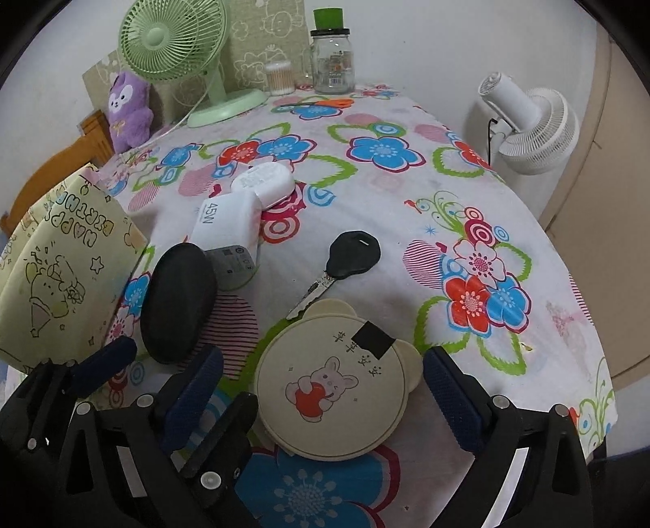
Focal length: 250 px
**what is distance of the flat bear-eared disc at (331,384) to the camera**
10.9 centimeters

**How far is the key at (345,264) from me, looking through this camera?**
15.3 centimeters

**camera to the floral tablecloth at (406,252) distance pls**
15.8 centimeters

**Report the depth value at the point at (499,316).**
12.5 centimeters

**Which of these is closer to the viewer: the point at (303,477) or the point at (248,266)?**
The point at (303,477)

